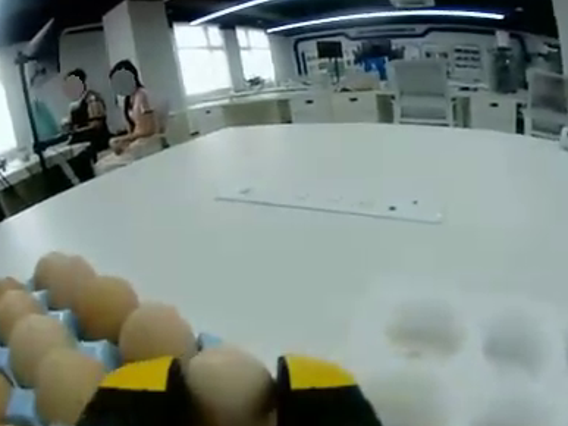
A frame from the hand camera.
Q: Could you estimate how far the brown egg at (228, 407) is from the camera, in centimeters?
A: The distance from the camera to the brown egg at (228, 407) is 8.2 centimeters.
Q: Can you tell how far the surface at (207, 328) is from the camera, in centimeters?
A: The camera sees the surface at (207, 328) at a depth of 18.7 centimeters.
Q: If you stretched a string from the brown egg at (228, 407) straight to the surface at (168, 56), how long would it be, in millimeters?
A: The 3D distance between the brown egg at (228, 407) and the surface at (168, 56) comes to 4757 millimeters.
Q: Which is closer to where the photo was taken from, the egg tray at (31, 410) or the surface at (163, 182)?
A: Depth-wise, of the egg tray at (31, 410) and the surface at (163, 182), the nearer is the egg tray at (31, 410).
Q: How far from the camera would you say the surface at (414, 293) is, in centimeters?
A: In this image, the depth of the surface at (414, 293) is roughly 19.9 centimeters.
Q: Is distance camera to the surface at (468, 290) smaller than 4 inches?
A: No
